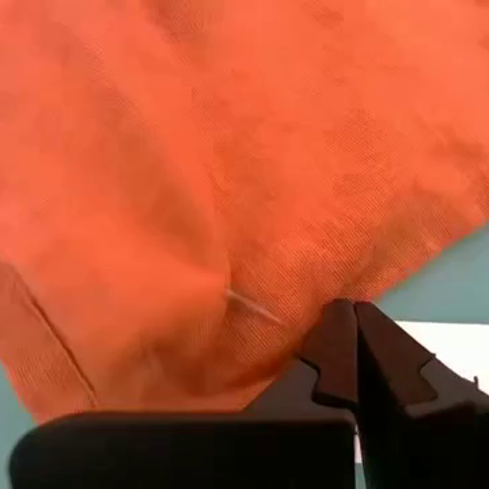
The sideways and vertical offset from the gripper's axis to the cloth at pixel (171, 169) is 4.8 cm to the left and 3.3 cm up.
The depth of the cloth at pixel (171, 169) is 12.0 cm.
